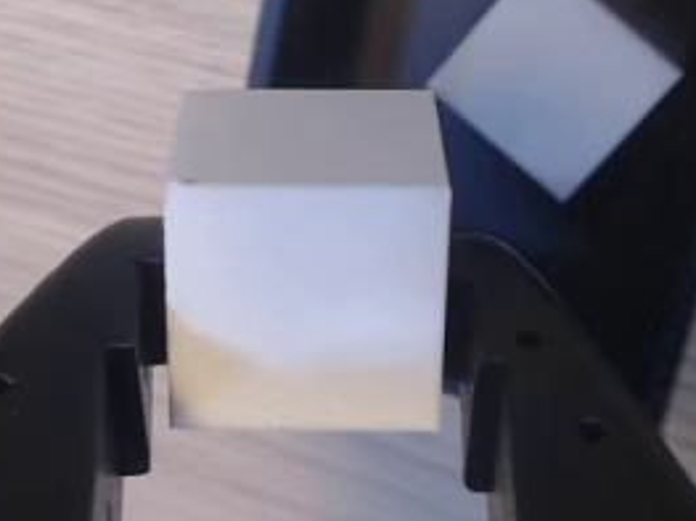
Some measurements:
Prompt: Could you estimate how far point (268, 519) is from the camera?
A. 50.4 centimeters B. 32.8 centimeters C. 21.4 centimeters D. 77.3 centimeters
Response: C.

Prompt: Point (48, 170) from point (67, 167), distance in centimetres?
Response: 0.5 centimeters

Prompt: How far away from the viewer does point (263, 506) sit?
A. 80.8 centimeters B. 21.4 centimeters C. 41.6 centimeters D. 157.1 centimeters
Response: B.

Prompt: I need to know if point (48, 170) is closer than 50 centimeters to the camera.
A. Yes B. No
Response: A.

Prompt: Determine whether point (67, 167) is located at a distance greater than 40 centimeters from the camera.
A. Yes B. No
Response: B.

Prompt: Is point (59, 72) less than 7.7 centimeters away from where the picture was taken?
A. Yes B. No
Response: B.

